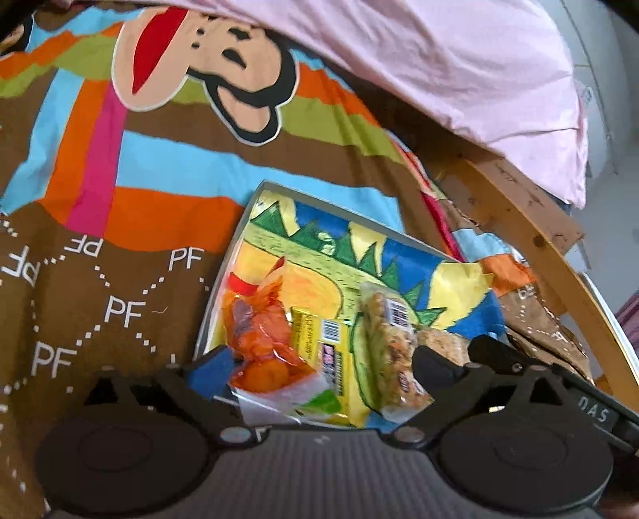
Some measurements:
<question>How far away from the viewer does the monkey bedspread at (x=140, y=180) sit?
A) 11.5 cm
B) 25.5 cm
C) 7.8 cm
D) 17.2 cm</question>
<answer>B) 25.5 cm</answer>
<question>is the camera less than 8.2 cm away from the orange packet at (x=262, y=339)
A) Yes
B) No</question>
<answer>B) No</answer>
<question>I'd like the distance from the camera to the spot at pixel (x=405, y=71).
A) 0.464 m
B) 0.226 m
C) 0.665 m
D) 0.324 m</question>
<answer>A) 0.464 m</answer>
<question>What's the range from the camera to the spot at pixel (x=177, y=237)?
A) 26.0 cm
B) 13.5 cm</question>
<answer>A) 26.0 cm</answer>
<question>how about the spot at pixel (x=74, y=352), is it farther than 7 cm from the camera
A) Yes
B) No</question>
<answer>A) Yes</answer>
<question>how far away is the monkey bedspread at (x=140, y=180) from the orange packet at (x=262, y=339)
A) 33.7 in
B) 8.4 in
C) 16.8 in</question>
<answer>B) 8.4 in</answer>
